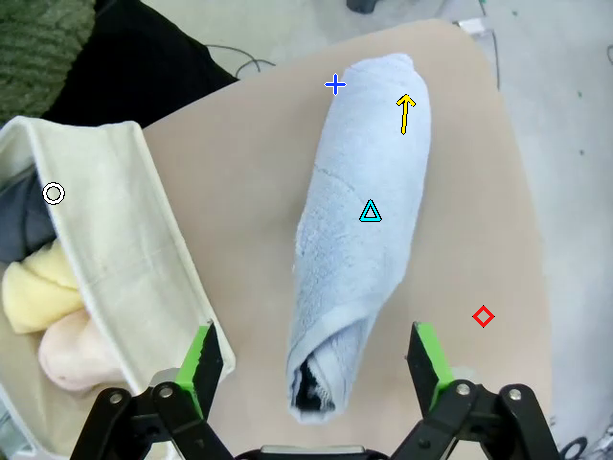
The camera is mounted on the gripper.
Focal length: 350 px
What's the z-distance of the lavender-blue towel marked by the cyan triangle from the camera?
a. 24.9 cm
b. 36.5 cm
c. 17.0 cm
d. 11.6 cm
c.
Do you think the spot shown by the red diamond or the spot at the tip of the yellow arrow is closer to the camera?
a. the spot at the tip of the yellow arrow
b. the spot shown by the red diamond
a.
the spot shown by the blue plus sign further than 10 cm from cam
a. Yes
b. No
a.
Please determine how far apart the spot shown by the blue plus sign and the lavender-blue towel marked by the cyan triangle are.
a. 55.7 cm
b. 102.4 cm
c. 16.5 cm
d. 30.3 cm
c.
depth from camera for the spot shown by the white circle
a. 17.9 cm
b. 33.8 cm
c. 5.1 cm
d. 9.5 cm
a.
